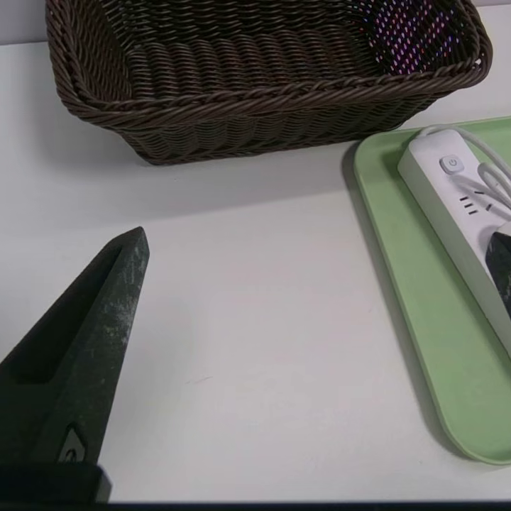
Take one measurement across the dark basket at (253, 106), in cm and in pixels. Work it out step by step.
True span ≈ 27.8 cm
Opposite edges: (55, 82), (479, 82)
Span in pixels = 479 − 55 = 424 px
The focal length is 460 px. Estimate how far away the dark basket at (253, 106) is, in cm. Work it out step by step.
Distance = focal length × true span ÷ span in pixels = 460 × 27.8 ÷ 424 = 30.2 cm
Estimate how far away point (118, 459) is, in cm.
28.1
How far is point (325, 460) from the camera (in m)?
0.29
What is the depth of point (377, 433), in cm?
29.9
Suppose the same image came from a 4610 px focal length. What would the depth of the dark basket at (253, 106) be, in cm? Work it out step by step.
Distance = focal length × true span ÷ span in pixels = 4610 × 27.8 ÷ 424 = 302.3 cm
